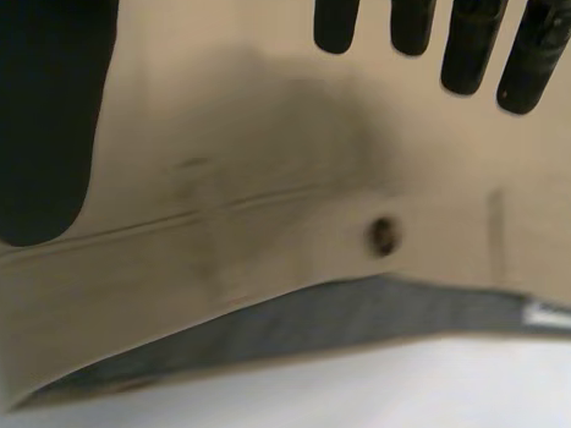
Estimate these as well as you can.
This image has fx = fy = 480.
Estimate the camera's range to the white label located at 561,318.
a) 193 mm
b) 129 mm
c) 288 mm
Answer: c) 288 mm
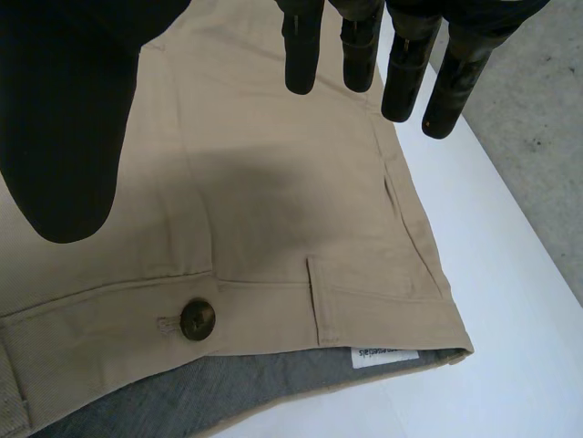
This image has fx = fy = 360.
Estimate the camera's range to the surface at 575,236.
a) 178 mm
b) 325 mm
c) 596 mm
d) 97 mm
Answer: c) 596 mm
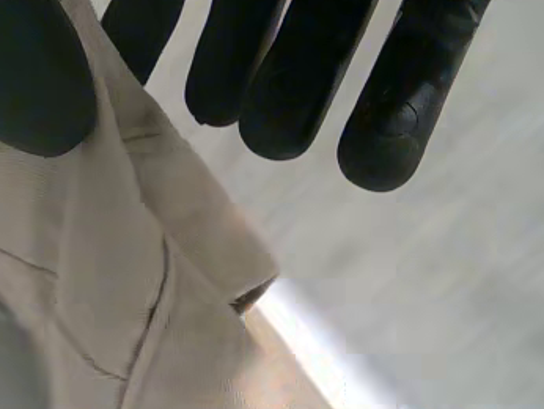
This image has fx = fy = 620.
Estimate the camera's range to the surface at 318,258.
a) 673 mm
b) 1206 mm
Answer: a) 673 mm
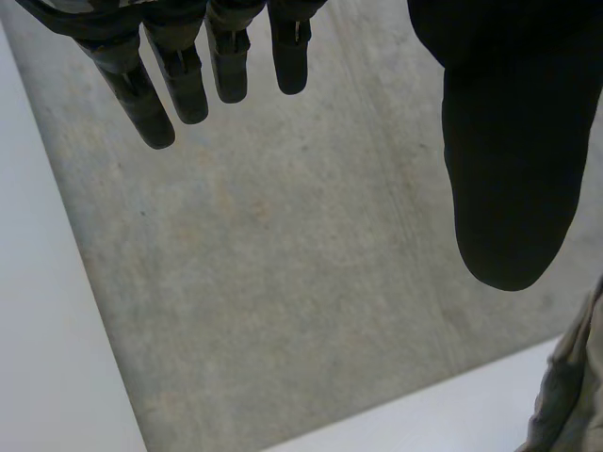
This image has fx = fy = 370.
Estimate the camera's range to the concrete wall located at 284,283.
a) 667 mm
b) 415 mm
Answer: a) 667 mm
